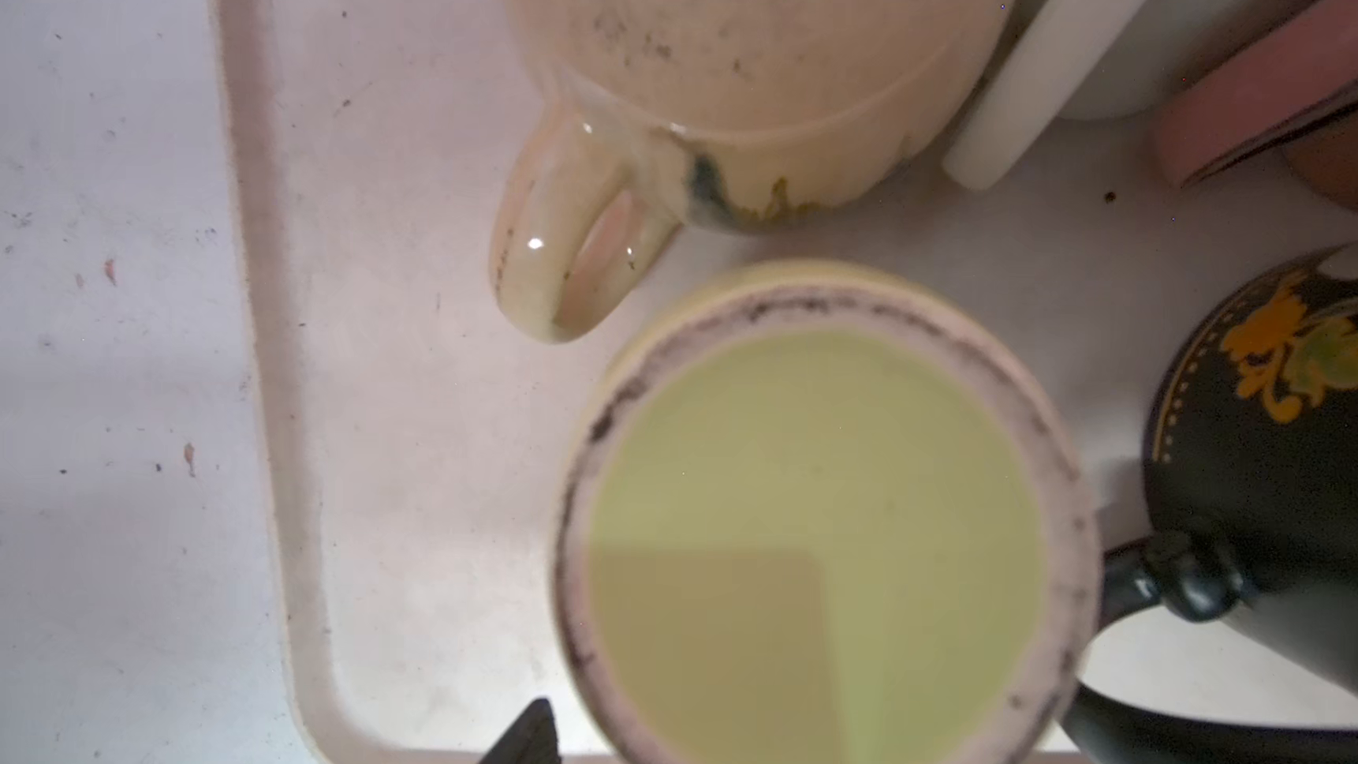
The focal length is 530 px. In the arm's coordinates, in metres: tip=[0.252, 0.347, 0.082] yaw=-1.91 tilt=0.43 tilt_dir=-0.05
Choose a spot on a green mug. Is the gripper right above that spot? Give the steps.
Green mug: pixel (818, 559)
Going straight down, the gripper lands at: (749, 587)
Offset right in the picture ≈ 0.015 m
Offset up in the picture ≈ 0.039 m
Picture right, in the arm's axes = (cos(yaw), sin(yaw)) = (cos(-1.91), sin(-1.91)) = (-0.333, -0.943)
Picture up, in the arm's axes = (-sin(yaw), cos(yaw)) = (0.943, -0.333)
Move = offset right × picture right + offset up × picture up = 0.015 × (-0.333, -0.943) + 0.039 × (0.943, -0.333) = (0.032, -0.027) m
Target = tip + move = (0.252, 0.347) + (0.032, -0.027) = (0.284, 0.320) m
Length of the move = √(0.032² + (-0.027)²) = 0.042 m
Lined up (within 0.02 m)? 0.042 ≥ 0.02, so no
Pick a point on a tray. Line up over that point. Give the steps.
Tray: pixel (270, 411)
Going straight down, the gripper lands at: (749, 587)
Offset right in the picture ≈ -0.148 m
Offset up in the picture ≈ 0.051 m
Picture right, in the arm's axes = (cos(yaw), sin(yaw)) = (cos(-1.91), sin(-1.91)) = (-0.333, -0.943)
Picture up, in the arm's axes = (-sin(yaw), cos(yaw)) = (0.943, -0.333)
Move = offset right × picture right + offset up × picture up = -0.148 × (-0.333, -0.943) + 0.051 × (0.943, -0.333) = (0.097, 0.123) m
Target = tip + move = (0.252, 0.347) + (0.097, 0.123) = (0.349, 0.470) m
Length of the move = √(0.097² + 0.123²) = 0.157 m
Lined up to begin with (within 0.02 m)? 0.157 ≥ 0.02, so no
